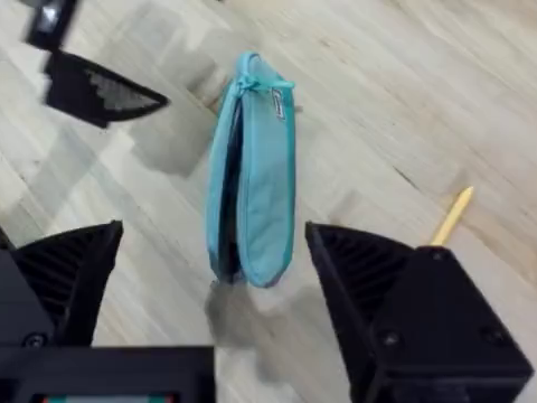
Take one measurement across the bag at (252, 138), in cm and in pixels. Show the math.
Actual span ≈ 21.8 cm
Opposite edges: (248, 280), (255, 54)
Span in pixels = sqrt((255 - 248)^2 + (280 - 54)^2) = 226 px
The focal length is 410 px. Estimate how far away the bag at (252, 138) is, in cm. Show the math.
Distance = focal length * actual span / span in pixels = 410 * 21.8 / 226 = 39.5 cm
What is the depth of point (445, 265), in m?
0.133
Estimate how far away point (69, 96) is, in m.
0.317
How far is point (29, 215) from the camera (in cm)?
51.1
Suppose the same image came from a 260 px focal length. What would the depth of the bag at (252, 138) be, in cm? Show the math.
Distance = focal length * actual span / span in pixels = 260 * 21.8 / 226 = 25.1 cm
